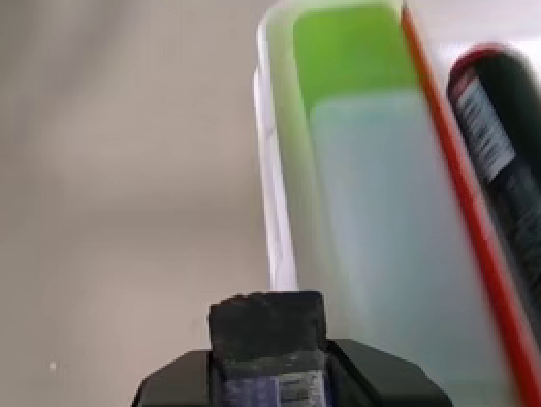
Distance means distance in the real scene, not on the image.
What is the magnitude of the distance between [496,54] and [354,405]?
123 millimetres

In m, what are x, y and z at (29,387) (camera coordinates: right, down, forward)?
(-0.047, 0.036, 0.154)

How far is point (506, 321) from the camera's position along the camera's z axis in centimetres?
14.4

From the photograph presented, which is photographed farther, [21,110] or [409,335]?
[21,110]

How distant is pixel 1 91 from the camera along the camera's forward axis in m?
0.225

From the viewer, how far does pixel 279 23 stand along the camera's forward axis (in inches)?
7.93

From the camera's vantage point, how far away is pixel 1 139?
0.210 m

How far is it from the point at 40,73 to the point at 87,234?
2.65 inches

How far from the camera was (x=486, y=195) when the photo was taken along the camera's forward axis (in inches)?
6.63

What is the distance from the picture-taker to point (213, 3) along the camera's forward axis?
0.809ft

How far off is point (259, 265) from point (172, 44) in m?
0.086

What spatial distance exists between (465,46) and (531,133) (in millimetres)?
51

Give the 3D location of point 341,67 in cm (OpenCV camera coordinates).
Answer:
(1.6, -3.0, 19.2)

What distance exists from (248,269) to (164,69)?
0.077 metres

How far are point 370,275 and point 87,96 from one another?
102 mm

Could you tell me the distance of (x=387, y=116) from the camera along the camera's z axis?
0.596 feet

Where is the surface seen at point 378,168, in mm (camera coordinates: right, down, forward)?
(22, -7, 173)

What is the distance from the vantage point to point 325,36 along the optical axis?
0.650 ft

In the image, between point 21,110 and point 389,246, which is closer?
point 389,246

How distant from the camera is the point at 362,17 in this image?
0.201 m

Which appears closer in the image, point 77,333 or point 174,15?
point 77,333
